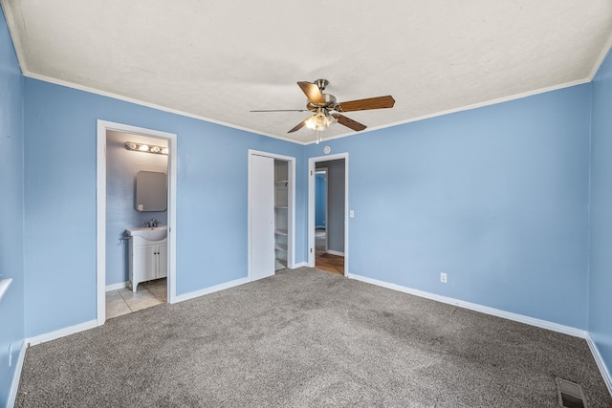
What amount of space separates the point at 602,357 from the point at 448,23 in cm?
275

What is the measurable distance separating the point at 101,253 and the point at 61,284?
393mm

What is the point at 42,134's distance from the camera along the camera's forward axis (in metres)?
2.31

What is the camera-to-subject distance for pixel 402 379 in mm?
1850

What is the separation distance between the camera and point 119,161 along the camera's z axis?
3.79m

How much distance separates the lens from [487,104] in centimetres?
289

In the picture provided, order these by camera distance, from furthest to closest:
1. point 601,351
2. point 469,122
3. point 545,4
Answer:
point 469,122
point 601,351
point 545,4

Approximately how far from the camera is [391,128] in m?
3.73

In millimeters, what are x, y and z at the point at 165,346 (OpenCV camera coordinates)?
(-1264, 1286, 2262)

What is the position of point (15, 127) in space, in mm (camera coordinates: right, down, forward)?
(-2250, -593, 1943)

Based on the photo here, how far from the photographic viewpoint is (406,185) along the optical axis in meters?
3.59

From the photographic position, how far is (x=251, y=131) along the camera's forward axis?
4.00m

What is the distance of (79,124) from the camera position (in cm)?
250

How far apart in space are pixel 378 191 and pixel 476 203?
4.26 ft

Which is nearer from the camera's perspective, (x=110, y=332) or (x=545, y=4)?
(x=545, y=4)

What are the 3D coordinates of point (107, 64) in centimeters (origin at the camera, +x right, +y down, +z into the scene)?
(-167, -118, 211)

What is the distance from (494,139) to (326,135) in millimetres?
2366

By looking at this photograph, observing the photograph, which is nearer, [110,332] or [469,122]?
[110,332]

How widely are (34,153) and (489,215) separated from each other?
4651 mm

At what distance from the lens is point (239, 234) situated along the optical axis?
154 inches

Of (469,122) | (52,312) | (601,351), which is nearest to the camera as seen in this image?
(601,351)

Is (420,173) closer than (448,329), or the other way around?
(448,329)

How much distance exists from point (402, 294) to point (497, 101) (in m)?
2.64
